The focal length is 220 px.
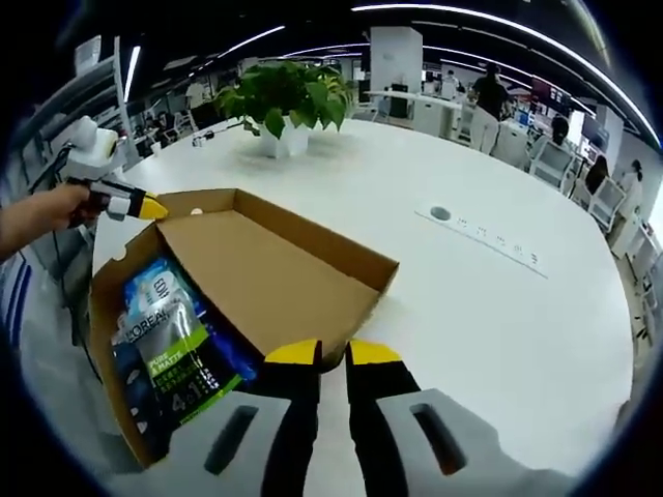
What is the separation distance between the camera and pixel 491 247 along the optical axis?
0.30 m

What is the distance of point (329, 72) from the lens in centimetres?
43.8

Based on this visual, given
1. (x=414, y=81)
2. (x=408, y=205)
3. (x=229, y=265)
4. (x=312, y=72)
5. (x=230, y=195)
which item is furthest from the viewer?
(x=414, y=81)

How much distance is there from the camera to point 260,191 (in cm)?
44.7

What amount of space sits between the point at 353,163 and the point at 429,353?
1.538 ft

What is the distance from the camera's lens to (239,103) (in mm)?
428

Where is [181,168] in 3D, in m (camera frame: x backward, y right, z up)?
(-0.646, -0.571, 0.291)

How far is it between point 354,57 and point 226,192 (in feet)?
20.35

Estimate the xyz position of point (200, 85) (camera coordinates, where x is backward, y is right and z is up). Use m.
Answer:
(-3.843, -3.531, 4.267)

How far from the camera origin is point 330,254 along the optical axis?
26.6 cm

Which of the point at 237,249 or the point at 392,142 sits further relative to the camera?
the point at 392,142

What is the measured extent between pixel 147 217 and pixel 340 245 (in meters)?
0.27

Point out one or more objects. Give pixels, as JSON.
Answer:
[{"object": "flat white cable panel", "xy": [482, 236]}]

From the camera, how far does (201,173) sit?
0.57 metres

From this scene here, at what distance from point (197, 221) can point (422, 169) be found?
0.51 metres

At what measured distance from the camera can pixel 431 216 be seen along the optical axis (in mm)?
361

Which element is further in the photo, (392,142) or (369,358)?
(392,142)

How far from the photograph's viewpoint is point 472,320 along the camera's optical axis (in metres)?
0.21
